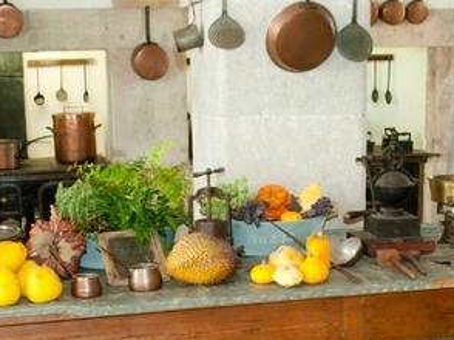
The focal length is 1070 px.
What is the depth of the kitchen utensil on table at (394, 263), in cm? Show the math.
Endpoints: (376, 254), (417, 274)
Actual size ≈ 19.1 cm
Size in pixels = √((417 − 376)² + (274 − 254)²) = 46 px
Depth = focal length × actual size / size in pixels = 1070 × 19.1 / 46 = 444.3 cm
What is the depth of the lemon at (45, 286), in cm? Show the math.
Endpoints: (22, 286), (63, 286)
Actual size ≈ 14.9 cm
Size in pixels = 63 − 22 = 41 px
Depth = focal length × actual size / size in pixels = 1070 × 14.9 / 41 = 388.9 cm
